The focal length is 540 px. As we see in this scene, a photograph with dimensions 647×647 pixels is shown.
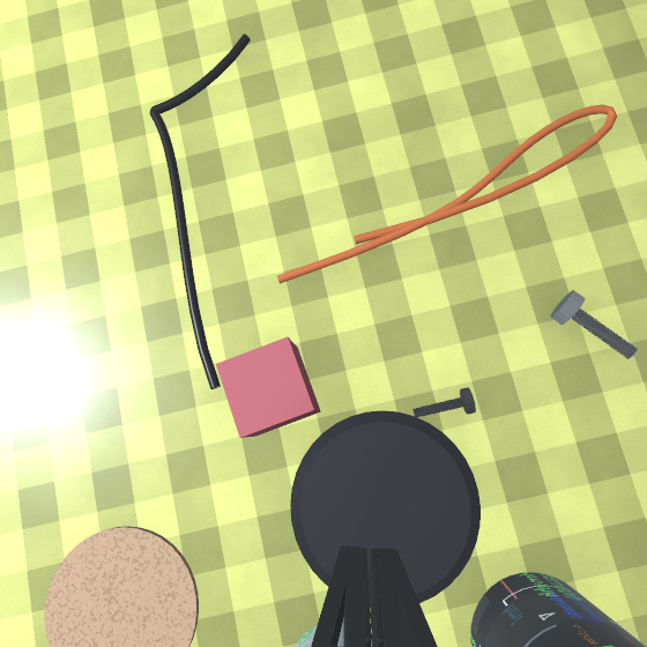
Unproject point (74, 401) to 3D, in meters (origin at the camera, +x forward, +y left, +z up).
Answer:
(0.325, 0.151, -0.047)

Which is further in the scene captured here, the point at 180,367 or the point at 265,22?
the point at 265,22

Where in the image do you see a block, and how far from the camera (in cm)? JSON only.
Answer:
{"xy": [267, 388], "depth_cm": 27.6}

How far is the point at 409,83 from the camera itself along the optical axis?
1.134 feet

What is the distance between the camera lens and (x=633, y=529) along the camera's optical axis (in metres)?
0.287

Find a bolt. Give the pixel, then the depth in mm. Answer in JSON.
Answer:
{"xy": [450, 404], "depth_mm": 297}

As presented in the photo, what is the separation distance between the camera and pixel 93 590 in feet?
0.984

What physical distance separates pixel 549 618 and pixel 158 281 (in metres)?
0.270

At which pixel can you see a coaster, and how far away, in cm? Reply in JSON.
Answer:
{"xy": [123, 593], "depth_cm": 29.8}

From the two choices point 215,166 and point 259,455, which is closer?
point 259,455

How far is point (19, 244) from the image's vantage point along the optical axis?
347 mm

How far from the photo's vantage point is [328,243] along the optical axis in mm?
330

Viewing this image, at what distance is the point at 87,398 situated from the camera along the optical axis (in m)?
0.325

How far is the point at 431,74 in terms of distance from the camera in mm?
346

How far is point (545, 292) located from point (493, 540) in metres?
0.142

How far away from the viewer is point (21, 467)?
0.320 m

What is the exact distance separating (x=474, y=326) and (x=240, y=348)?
139 millimetres

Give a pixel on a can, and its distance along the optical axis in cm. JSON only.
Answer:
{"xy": [387, 498], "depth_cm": 18.4}

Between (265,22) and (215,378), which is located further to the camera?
(265,22)

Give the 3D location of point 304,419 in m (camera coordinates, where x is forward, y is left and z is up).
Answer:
(0.312, 0.011, -0.056)

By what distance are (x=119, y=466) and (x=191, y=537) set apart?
0.060 metres
